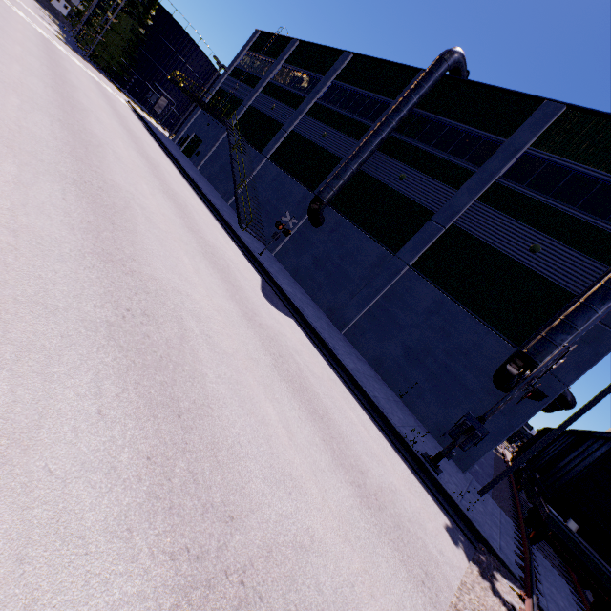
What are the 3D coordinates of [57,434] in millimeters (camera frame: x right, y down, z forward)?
(-2103, 1098, 2594)

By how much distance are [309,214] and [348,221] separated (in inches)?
98.1

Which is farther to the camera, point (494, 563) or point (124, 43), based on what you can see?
point (124, 43)

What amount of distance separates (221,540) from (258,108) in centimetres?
3265

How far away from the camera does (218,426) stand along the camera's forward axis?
4133 millimetres

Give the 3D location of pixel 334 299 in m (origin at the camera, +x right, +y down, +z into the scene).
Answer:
(1.66, -0.35, 17.47)

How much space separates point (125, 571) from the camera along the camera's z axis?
2.22 meters

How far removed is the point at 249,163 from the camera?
1027 inches

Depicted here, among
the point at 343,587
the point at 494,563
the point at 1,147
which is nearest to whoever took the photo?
the point at 343,587

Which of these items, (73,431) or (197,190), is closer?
(73,431)

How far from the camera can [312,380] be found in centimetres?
827

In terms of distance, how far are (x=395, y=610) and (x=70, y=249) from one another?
6.84m

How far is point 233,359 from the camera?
591cm

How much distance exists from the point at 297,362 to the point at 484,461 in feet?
60.6

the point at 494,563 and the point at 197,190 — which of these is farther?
the point at 197,190

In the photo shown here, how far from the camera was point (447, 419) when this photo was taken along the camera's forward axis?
12.8m

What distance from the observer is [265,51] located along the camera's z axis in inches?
1212

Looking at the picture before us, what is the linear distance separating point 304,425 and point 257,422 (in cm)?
139

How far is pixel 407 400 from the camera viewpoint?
1382cm

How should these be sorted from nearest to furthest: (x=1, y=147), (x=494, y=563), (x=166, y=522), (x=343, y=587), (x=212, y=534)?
(x=166, y=522)
(x=212, y=534)
(x=343, y=587)
(x=1, y=147)
(x=494, y=563)

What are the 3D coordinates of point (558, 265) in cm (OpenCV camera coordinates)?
(1033, -161, 1245)

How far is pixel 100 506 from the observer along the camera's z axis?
2.42 meters

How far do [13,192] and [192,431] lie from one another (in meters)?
4.80
